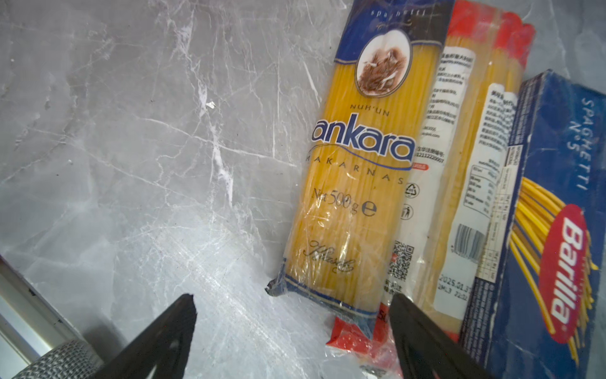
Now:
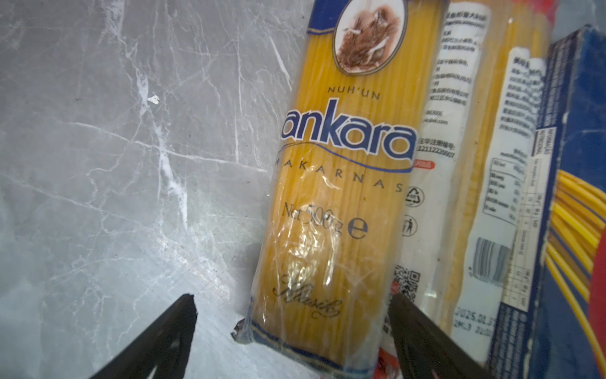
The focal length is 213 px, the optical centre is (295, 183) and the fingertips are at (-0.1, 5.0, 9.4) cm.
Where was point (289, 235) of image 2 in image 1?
[317, 212]
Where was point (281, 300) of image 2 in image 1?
[309, 258]
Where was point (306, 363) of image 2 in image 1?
[326, 304]
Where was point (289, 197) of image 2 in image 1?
[317, 184]
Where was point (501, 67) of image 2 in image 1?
[482, 97]
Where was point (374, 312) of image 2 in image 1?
[379, 270]
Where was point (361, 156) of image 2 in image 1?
[373, 157]
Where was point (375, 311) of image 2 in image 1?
[379, 269]
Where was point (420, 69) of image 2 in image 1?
[420, 95]
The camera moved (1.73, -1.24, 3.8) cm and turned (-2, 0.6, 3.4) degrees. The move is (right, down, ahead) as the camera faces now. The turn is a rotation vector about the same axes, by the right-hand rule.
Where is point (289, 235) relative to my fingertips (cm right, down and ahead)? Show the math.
Match in image 1: (317, 212)
Lens distortion: small
Without the rotation = (317, 212) rotated by (2, -0.6, -3.4) degrees = (316, 203)
Disparity in y = 203 - 235 = -32 px
Pixels from centre = 203 - 183 = 20 px
Depth = (focal length * move down - pixels from centre * move ahead) / disparity = (213 * (-1.24) - 20 * 3.8) / (-32) = (-264.12 - 76) / (-32) = -340.12 / (-32) = 10.6 cm
Right of the camera ~ -0.3 cm
Down from the camera ~ 2.4 cm
Offset = (right, down, depth) - fingertips = (-0.3, 2.4, 10.6) - (-0.1, 5.0, 9.4) = (-0.2, -2.6, 1.2) cm
If I closed now, would that point be between the fingertips? no
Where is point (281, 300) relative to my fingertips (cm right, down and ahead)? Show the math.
Match in image 1: (309, 258)
Lens distortion: small
Without the rotation = (309, 258) rotated by (2, -0.6, -3.4) degrees = (311, 249)
Disparity in y = 249 - 300 = -51 px
Pixels from centre = 249 - 183 = 66 px
Depth = (focal length * move down - pixels from centre * move ahead) / disparity = (213 * (-1.24) - 66 * 3.8) / (-51) = (-264.12 - 250.8) / (-51) = -514.92 / (-51) = 10.1 cm
Right of the camera ~ -0.7 cm
Down from the camera ~ 5.2 cm
Offset = (right, down, depth) - fingertips = (-0.7, 5.2, 10.1) - (-0.1, 5.0, 9.4) = (-0.6, 0.2, 0.7) cm
If I closed now, would that point be between the fingertips? maybe
